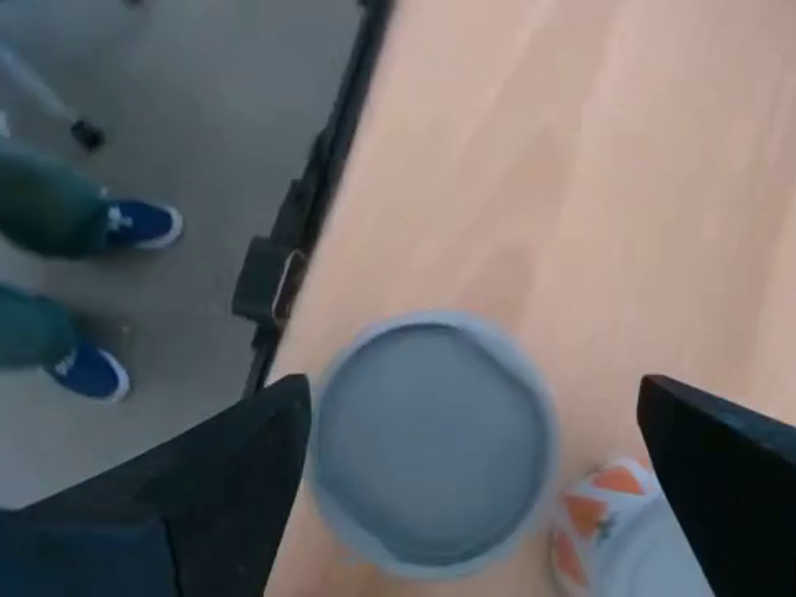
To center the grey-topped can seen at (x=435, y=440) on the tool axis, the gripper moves 1 cm to the left and 3 cm down.
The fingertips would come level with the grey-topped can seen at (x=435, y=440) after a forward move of 2 cm.
